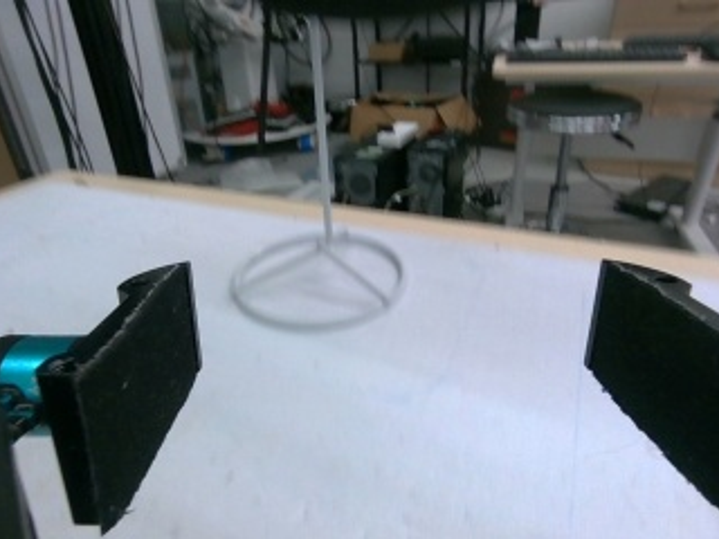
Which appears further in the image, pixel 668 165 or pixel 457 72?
pixel 457 72

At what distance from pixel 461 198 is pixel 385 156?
0.466m

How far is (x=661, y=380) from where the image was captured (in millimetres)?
83

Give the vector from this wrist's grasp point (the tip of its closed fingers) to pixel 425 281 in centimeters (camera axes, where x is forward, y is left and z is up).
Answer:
(27.0, -4.6, -0.3)

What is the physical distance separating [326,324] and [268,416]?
0.086 m

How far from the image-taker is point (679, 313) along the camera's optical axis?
0.258ft

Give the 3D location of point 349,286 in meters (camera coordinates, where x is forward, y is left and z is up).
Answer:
(0.380, 0.008, -0.013)

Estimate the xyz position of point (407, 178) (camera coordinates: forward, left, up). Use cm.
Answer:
(180.5, -17.5, 33.5)

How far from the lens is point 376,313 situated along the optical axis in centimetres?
34.5

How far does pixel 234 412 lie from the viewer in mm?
268

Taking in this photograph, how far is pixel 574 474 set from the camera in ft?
0.749

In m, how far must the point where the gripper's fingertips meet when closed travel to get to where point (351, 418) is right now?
0.167

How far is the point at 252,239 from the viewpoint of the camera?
0.463 m

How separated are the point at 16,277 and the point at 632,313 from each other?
476mm

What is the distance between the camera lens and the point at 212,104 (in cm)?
295.4

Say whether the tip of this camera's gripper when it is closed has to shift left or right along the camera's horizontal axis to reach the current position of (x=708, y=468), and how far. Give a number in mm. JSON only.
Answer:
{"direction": "right", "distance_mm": 47}

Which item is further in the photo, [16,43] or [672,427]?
[16,43]

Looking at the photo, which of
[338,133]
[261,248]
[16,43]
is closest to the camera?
[261,248]

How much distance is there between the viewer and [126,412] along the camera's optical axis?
0.233 feet

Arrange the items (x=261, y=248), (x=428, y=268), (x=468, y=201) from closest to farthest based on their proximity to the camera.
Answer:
(x=428, y=268), (x=261, y=248), (x=468, y=201)

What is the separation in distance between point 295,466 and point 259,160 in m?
2.680

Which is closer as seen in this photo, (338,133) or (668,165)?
(668,165)

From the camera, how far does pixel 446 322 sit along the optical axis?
0.335 metres

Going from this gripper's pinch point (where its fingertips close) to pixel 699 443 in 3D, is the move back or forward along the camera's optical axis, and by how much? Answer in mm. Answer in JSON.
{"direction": "back", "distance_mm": 38}

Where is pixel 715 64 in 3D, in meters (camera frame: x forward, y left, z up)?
(1.195, -0.852, 0.493)

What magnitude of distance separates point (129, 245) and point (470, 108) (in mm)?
2615

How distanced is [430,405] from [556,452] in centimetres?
6.5
